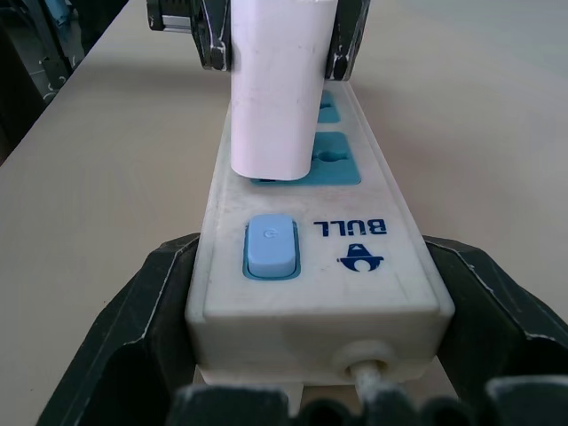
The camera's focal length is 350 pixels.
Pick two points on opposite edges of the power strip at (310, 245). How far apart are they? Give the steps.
Real span ≈ 5.6 cm
Edge pixels: (192, 279), (412, 217)
Span in pixels = √((412 − 192)² + (279 − 217)²) = 229 px
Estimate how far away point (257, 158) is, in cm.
9.2
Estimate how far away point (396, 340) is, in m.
0.073
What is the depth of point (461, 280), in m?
0.070
